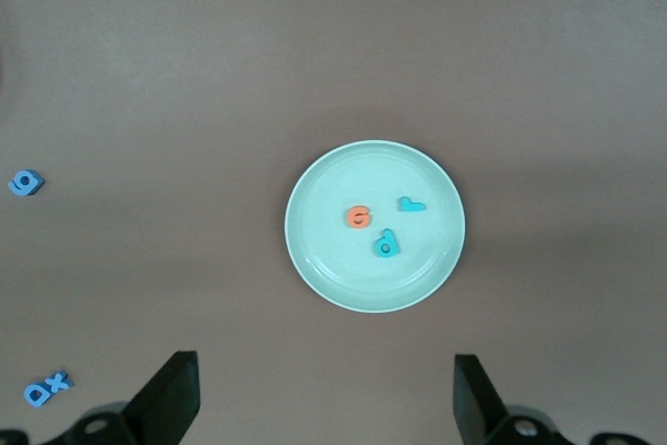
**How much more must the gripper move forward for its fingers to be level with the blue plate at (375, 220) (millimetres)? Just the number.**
336

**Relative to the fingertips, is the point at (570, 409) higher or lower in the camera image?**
lower

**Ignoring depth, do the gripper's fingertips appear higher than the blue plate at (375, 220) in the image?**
no

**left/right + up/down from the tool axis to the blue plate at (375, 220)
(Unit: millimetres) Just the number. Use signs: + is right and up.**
[+32, +3]

